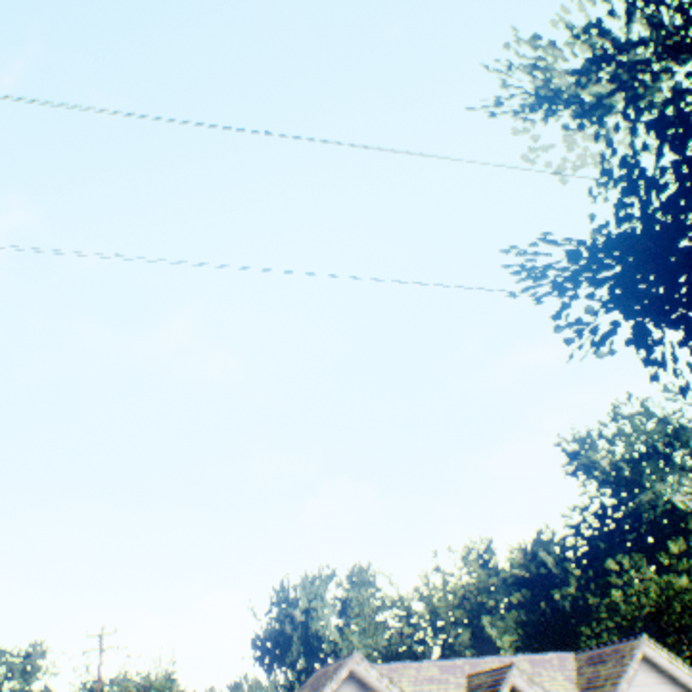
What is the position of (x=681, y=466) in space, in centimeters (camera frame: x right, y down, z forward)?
(4133, 1492, 8569)

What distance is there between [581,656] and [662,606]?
110 ft

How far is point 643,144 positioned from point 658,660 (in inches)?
1313

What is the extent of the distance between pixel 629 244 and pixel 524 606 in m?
87.0

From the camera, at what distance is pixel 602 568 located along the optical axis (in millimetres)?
74901

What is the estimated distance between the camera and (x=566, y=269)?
8666 mm

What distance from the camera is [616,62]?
26.4ft

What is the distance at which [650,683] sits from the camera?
3241 centimetres

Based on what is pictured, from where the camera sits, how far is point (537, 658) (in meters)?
36.2

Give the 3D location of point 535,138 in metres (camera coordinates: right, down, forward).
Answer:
(3.09, -3.55, 10.80)

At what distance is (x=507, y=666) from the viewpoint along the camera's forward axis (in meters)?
30.4

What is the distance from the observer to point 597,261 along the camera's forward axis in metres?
8.26

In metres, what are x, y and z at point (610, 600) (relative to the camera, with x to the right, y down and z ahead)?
(24.82, 24.51, 65.32)

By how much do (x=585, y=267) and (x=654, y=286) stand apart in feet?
2.98

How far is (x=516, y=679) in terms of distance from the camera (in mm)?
30355

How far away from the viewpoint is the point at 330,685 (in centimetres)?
2659
